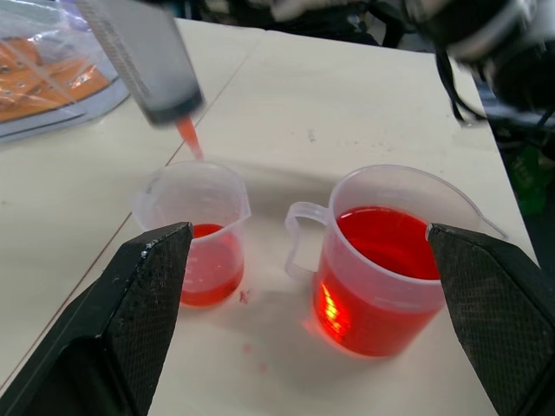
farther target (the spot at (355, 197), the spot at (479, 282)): The spot at (355, 197).
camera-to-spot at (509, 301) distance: 0.066 m.
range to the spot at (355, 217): 0.242 m.
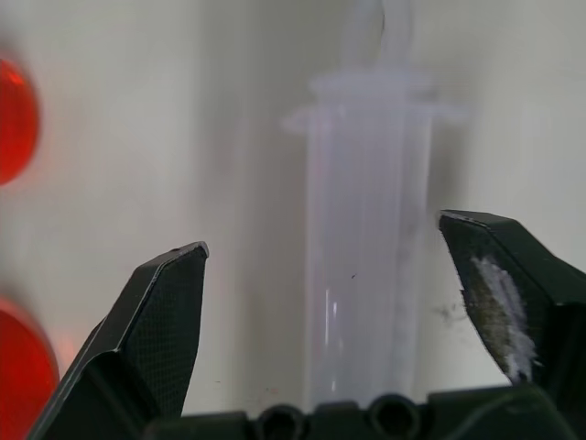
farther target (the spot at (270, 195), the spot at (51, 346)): The spot at (51, 346).
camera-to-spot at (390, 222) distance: 0.109 m.
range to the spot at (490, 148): 0.104 m.
